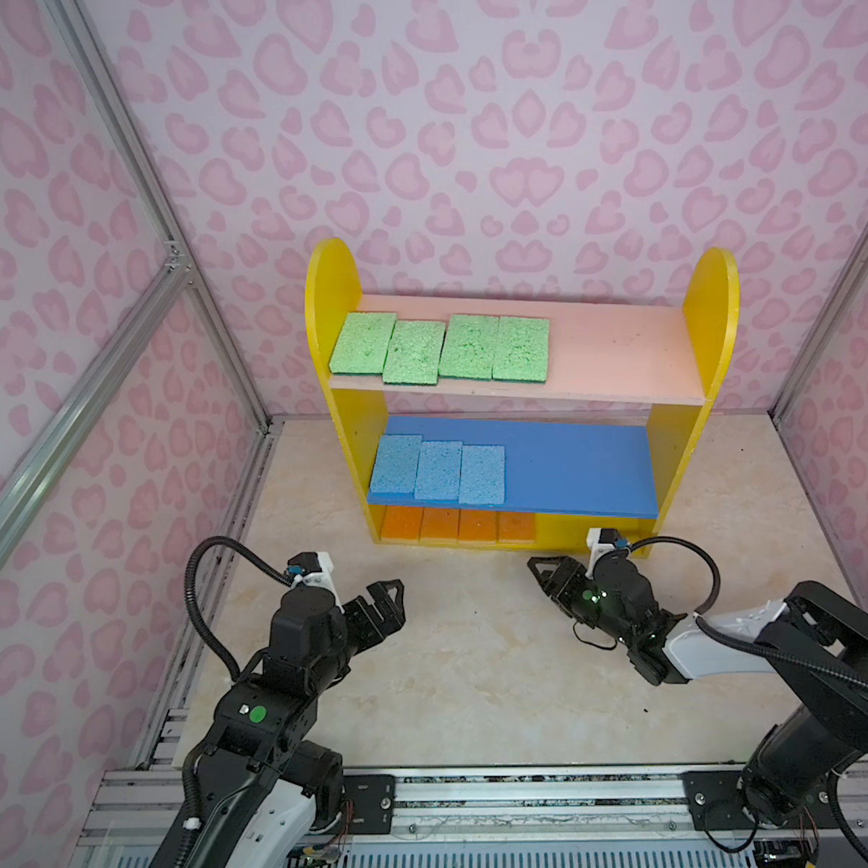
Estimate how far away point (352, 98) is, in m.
0.80
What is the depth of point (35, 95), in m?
0.67
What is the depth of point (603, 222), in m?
0.94
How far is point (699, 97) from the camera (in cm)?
79.9
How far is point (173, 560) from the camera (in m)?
0.95
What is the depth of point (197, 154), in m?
0.84
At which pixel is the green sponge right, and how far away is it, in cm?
(469, 343), 72.6 cm
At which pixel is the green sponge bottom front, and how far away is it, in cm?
(412, 359), 70.8 cm
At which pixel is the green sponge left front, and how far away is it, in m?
(362, 347), 0.718 m
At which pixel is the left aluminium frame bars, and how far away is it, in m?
(181, 260), 0.925 m
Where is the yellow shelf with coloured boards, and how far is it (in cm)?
(403, 482), 91.9 cm
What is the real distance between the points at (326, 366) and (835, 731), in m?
0.67
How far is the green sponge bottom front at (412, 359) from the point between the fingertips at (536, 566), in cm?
39.9
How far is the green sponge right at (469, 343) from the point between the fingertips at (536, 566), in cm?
38.5
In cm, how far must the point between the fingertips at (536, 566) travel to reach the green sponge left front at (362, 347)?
44.1
